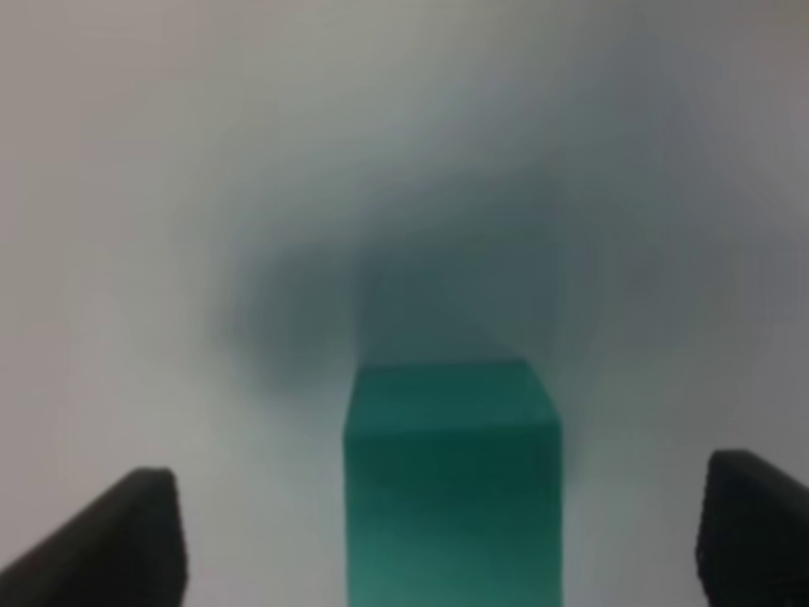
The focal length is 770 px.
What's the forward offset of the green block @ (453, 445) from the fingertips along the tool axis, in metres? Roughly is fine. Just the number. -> 0.01
